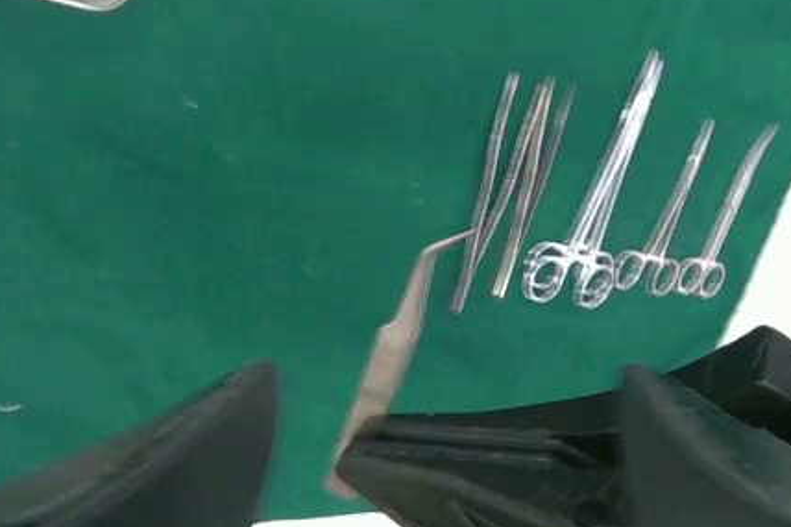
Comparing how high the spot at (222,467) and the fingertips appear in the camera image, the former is lower.
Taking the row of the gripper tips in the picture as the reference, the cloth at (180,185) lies above it.
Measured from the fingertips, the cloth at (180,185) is 22.1 centimetres away.
